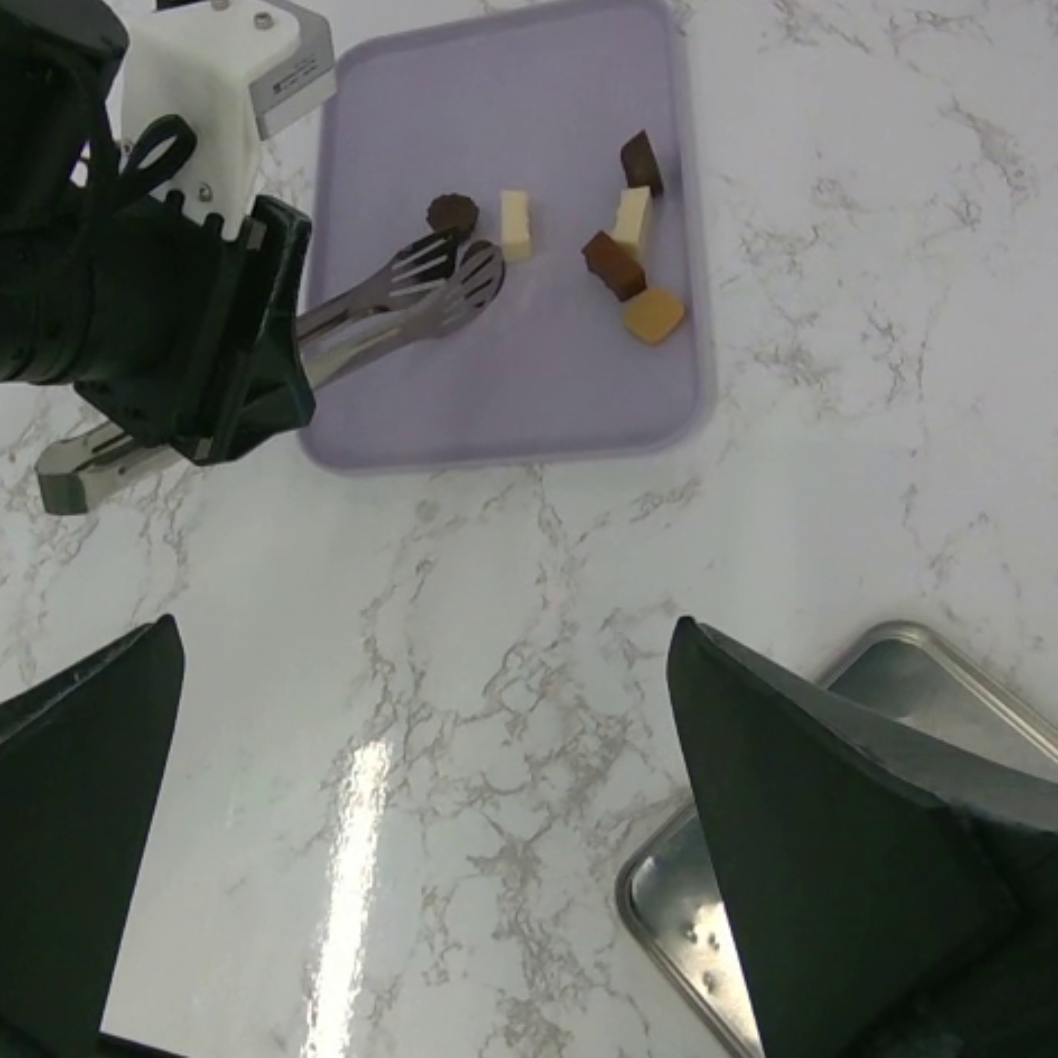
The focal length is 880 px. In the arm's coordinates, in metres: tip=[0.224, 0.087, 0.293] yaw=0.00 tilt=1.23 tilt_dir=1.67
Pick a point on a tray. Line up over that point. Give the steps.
Tray: pixel (899, 671)
Spot straight below the gripper: (591, 767)
Offset right in the picture ≈ 0.137 m
Offset up in the picture ≈ 0.037 m
Picture right, in the arm's axes = (cos(yaw), sin(yaw)) = (cos(0.00), sin(0.00)) = (1.000, 0.000)
Picture up, in the arm's axes = (-sin(yaw), cos(yaw)) = (0.000, 1.000)
Move = offset right * picture right + offset up * picture up = 0.137 * (1.000, 0.000) + 0.037 * (0.000, 1.000) = (0.137, 0.037) m
Goal = tip + move = (0.224, 0.087) + (0.137, 0.037) = (0.361, 0.124) m
Length of the move = sqrt(0.137^2 + 0.037^2) = 0.142 m
Already lined up (within 0.02 m)? 0.142 >= 0.02, so no
